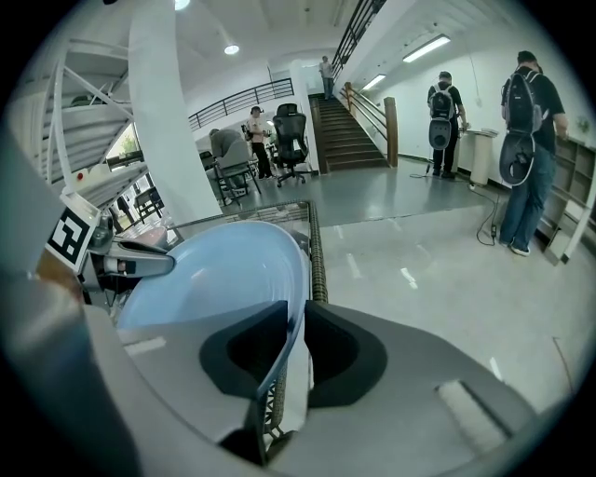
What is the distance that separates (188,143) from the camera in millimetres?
622

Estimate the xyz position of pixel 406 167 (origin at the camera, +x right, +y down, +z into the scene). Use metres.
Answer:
(2.055, -1.247, 2.157)

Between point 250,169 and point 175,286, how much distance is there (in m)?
2.033

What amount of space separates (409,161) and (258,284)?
12.731 feet

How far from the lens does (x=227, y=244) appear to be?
155 millimetres

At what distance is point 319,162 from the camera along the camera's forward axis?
2.275m

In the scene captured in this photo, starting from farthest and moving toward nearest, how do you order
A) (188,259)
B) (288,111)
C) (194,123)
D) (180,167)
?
(194,123) → (288,111) → (180,167) → (188,259)

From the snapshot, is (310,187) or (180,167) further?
(310,187)

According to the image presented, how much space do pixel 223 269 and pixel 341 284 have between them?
54.2cm

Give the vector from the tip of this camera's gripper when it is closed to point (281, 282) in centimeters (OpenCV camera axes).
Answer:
(-0.9, -0.6, 2.0)

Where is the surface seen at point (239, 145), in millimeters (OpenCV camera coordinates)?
(-713, -1044, 1465)

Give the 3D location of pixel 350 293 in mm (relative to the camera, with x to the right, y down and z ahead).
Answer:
(216, 257, 540)

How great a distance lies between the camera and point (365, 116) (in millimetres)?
2663

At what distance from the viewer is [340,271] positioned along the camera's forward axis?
2.068 feet

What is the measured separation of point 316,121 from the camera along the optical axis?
191.7cm

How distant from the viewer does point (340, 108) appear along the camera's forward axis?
353.5 centimetres

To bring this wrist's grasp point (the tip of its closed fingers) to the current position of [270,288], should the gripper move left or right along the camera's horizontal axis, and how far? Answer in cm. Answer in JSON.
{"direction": "left", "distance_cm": 2.1}

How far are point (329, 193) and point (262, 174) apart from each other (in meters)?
1.714

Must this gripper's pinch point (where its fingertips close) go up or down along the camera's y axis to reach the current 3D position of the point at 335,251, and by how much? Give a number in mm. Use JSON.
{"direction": "down", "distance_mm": 46}

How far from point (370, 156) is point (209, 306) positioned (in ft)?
10.366

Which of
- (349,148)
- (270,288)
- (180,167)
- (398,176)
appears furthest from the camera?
(349,148)

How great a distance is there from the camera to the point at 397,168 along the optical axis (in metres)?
2.164

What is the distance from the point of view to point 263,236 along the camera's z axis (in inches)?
5.71

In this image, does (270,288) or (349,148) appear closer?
(270,288)

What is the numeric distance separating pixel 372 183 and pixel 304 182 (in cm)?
97.8

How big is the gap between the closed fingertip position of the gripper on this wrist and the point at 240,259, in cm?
7.6

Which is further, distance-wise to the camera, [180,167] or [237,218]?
[180,167]
